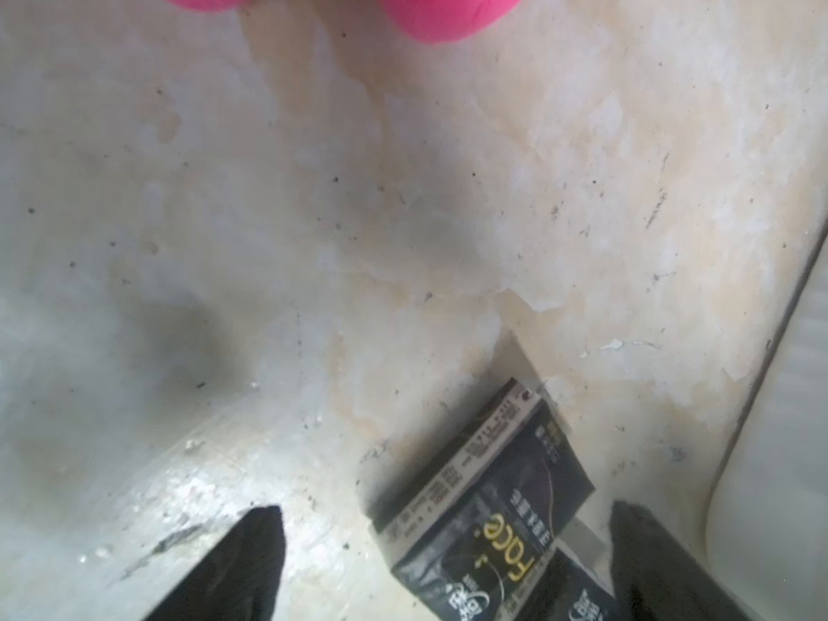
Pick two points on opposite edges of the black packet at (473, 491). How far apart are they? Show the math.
Physical size ≈ 4.4 cm
Opposite edges: (437, 457), (542, 556)
Apparent size = √((542 − 437)² + (556 − 457)²) = 144 px
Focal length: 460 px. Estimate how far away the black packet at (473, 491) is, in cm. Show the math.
Distance = focal length × physical size ÷ apparent size = 460 × 4.4 ÷ 144 = 14.1 cm
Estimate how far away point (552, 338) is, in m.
0.17
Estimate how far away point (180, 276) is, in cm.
10.6
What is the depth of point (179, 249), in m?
0.10
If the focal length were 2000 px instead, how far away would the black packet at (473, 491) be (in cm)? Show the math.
Distance = focal length × physical size ÷ apparent size = 2000 × 4.4 ÷ 144 = 61.1 cm
